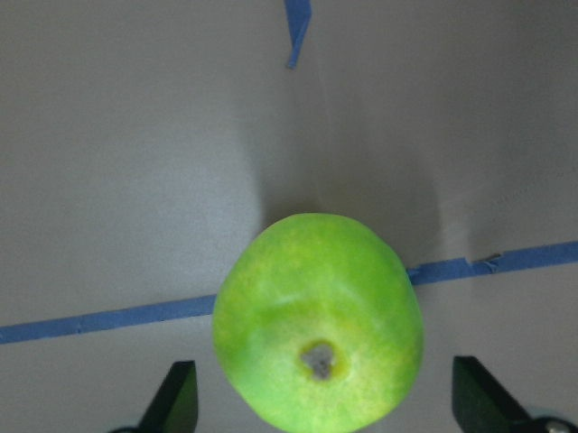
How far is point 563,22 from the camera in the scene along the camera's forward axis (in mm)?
157

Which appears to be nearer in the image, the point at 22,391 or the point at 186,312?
the point at 186,312

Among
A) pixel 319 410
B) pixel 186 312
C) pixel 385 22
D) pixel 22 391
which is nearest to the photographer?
pixel 319 410

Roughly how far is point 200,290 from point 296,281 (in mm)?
83

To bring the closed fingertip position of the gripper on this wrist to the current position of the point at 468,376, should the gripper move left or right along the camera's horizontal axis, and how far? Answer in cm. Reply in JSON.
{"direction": "right", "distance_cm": 4.4}

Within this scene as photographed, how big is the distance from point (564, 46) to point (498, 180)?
5.6 centimetres

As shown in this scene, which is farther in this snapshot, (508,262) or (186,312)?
(186,312)

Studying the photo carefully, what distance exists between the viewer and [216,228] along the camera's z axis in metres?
0.192

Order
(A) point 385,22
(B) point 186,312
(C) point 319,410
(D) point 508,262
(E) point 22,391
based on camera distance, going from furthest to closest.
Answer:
(E) point 22,391, (B) point 186,312, (D) point 508,262, (A) point 385,22, (C) point 319,410

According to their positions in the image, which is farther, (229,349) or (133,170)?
(133,170)

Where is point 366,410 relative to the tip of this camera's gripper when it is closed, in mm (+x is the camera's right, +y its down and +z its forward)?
(12, 5, -25)

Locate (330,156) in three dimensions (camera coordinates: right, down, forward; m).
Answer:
(0.017, -0.026, 0.179)

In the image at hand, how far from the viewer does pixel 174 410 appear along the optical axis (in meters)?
0.120

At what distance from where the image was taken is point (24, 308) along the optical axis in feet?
0.702

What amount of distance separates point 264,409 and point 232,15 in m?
0.148

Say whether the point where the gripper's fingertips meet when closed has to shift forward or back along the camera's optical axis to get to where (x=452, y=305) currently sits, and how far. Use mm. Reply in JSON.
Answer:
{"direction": "forward", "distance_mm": 32}

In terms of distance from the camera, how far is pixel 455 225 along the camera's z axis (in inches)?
7.15

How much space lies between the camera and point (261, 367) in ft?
0.442

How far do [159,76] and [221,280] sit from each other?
9.5 centimetres

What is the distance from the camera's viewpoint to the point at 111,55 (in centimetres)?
17.6

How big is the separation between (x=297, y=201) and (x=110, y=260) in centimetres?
9.5

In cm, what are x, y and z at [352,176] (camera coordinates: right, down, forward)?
(2.6, -1.7, 18.0)

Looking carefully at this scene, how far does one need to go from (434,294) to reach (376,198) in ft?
0.172

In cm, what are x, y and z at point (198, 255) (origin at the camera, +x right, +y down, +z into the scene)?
(-4.3, 1.8, 19.7)

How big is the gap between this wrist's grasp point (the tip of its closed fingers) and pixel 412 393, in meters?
0.073

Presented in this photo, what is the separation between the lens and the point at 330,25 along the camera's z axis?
0.542 feet

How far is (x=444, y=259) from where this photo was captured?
18.6 cm
